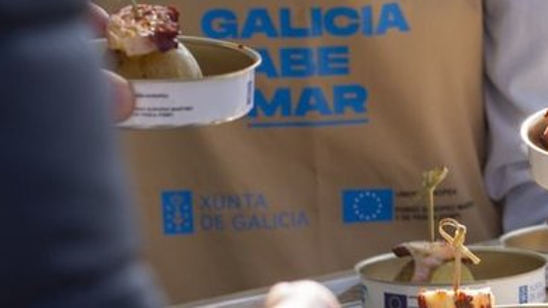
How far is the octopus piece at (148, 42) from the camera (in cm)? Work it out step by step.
Opposite edges: (109, 14), (201, 75)
Physical size ≈ 12.4 cm
Size in the image = √((201 − 109)² + (75 − 14)²) = 110 px
Focal length ≈ 1960 px
Depth = focal length × physical size / size in the image = 1960 × 12.4 / 110 = 220.9 cm
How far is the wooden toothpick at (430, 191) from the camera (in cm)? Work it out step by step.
Opposite edges: (442, 166), (428, 241)
Physical size ≈ 9.2 cm
Size in the image = √((442 − 428)² + (241 − 166)²) = 76 px
Depth = focal length × physical size / size in the image = 1960 × 9.2 / 76 = 237.3 cm
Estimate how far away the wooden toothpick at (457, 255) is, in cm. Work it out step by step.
Opposite edges: (441, 219), (459, 290)
Physical size ≈ 8.7 cm
Size in the image = √((459 − 441)² + (290 − 219)²) = 73 px
Depth = focal length × physical size / size in the image = 1960 × 8.7 / 73 = 233.6 cm
